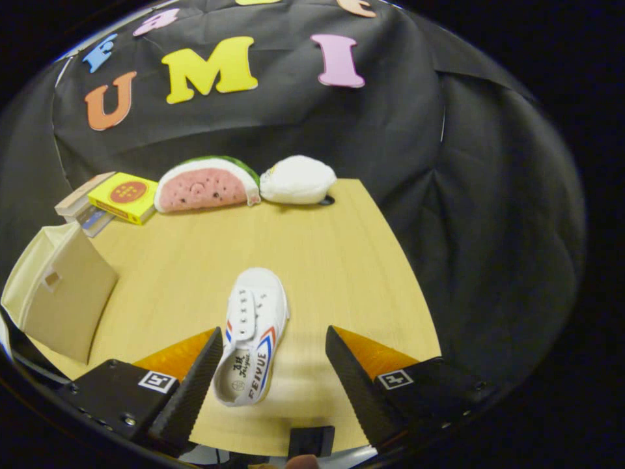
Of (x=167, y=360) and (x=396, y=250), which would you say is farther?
(x=396, y=250)

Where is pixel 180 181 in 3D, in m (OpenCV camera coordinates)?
(-0.222, -0.107, 0.296)

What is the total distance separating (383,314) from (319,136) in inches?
19.81

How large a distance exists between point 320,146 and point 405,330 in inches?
20.66

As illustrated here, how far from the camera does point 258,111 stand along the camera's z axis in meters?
0.435

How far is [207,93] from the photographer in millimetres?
365

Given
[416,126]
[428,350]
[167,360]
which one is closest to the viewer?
[167,360]

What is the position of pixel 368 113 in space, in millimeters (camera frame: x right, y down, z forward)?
(170, -378, 473)

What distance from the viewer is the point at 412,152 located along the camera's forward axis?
56.7 cm

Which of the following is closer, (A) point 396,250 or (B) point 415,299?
(B) point 415,299

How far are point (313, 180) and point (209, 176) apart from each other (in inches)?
6.80

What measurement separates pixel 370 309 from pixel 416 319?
66 millimetres

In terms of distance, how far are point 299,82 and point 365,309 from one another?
0.566 metres

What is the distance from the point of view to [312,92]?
416mm

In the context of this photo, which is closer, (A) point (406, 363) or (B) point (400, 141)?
(A) point (406, 363)

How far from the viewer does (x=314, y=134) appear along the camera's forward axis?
505mm

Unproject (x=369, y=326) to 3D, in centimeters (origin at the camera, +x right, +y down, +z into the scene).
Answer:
(6.7, 11.5, 20.6)

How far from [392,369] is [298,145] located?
0.571 m

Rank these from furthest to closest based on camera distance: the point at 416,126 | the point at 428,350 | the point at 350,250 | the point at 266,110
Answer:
the point at 416,126, the point at 266,110, the point at 350,250, the point at 428,350

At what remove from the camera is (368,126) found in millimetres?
500

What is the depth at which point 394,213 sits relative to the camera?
698 mm

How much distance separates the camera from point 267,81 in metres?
0.376

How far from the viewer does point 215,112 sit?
1.350 ft
